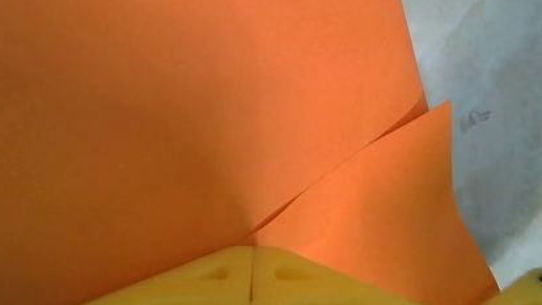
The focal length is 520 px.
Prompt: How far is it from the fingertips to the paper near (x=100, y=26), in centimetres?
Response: 5.3cm.

